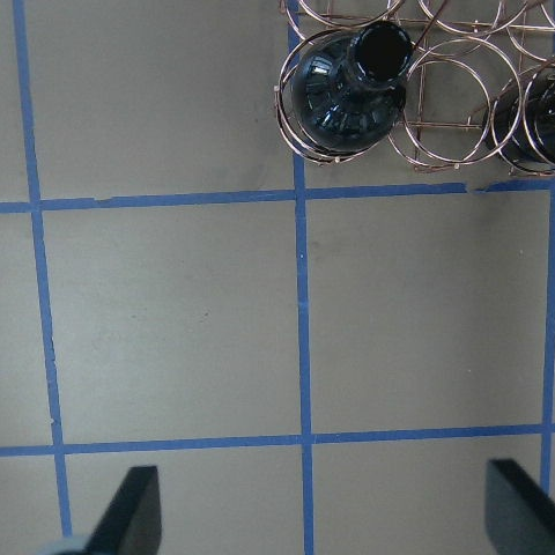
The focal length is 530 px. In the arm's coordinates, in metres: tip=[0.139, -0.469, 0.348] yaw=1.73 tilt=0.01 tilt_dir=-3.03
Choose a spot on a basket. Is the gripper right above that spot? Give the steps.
Basket: pixel (444, 105)
Going straight down, the gripper lands at: (292, 307)
Error right in the image ≈ 0.138 m
Error up in the image ≈ 0.182 m
Image right, in the arm's axes = (cos(yaw), sin(yaw)) = (cos(1.73), sin(1.73)) = (-0.159, 0.987)
Image up, in the arm's axes = (-sin(yaw), cos(yaw)) = (-0.987, -0.159)
Move = error right × image right + error up × image up = 0.138 × (-0.159, 0.987) + 0.182 × (-0.987, -0.159) = (-0.202, 0.107) m
Target = tip + move = (0.139, -0.469) + (-0.202, 0.107) = (-0.063, -0.362) m
Length of the move = √((-0.202)² + 0.107²) = 0.229 m
Lined up (within 0.02 m)? 0.229 ≥ 0.02, so no
